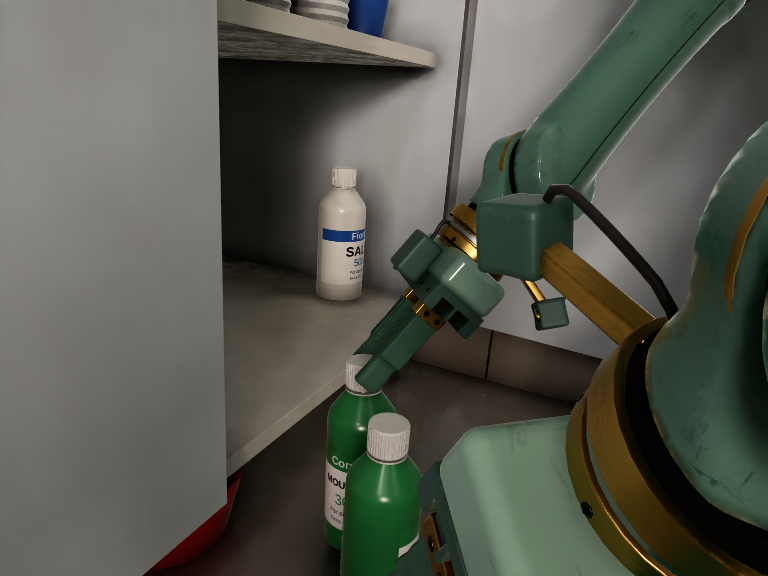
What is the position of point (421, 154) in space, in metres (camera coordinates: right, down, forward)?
(0.053, -0.189, 0.810)

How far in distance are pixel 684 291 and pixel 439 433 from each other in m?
0.342

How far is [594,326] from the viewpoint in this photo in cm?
74.5

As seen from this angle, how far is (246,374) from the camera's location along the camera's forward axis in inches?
23.80

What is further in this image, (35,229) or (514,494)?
(35,229)

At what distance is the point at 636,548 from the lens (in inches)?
5.22

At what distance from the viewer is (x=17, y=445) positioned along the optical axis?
27.3 cm

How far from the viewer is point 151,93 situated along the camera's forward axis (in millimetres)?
302

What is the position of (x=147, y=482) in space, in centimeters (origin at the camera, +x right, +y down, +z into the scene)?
(-14.8, 12.2, 35.8)

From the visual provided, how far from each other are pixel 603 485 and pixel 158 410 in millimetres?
291

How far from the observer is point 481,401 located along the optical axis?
808 millimetres

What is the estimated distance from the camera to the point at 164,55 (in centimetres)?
30.5

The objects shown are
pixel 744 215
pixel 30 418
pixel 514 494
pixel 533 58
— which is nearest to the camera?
pixel 744 215

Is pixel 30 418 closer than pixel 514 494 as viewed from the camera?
No

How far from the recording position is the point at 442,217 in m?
0.820

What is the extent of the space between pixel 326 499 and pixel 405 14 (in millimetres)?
621

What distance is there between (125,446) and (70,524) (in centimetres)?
4.7

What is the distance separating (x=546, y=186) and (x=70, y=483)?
0.357m

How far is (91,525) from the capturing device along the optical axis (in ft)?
1.063

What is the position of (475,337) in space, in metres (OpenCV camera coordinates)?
(0.138, 0.075, 0.860)

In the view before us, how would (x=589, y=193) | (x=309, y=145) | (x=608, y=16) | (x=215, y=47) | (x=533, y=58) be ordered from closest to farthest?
(x=215, y=47)
(x=589, y=193)
(x=608, y=16)
(x=533, y=58)
(x=309, y=145)

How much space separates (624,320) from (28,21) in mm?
260
